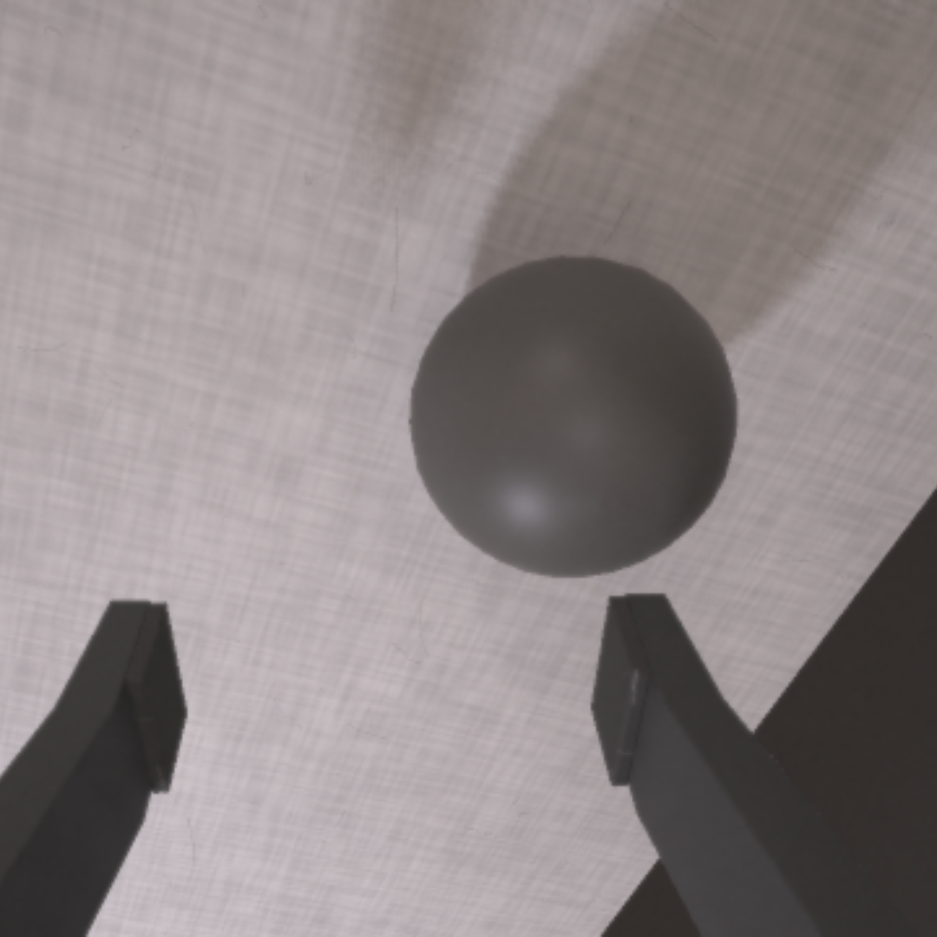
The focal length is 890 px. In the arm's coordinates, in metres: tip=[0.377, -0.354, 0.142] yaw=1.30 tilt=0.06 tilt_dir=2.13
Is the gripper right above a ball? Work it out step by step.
Ball: pixel (573, 417)
Spot straight below the gripper: (373, 434)
Error right in the picture ≈ 0.029 m
Error up in the picture ≈ 0.031 m
Picture right, in the arm's axes = (cos(yaw), sin(yaw)) = (cos(1.30), sin(1.30)) = (0.267, 0.964)
Picture up, in the arm's axes = (-sin(yaw), cos(yaw)) = (-0.964, 0.267)
Move = error right * picture right + error up * picture up = 0.029 * (0.267, 0.964) + 0.031 * (-0.964, 0.267) = (-0.022, 0.036) m
Goal = tip + move = (0.377, -0.354) + (-0.022, 0.036) = (0.355, -0.318) m
Length of the move = sqrt((-0.022)^2 + 0.036^2) = 0.042 m
Lined up (within 0.02 m)? 0.042 >= 0.02, so no
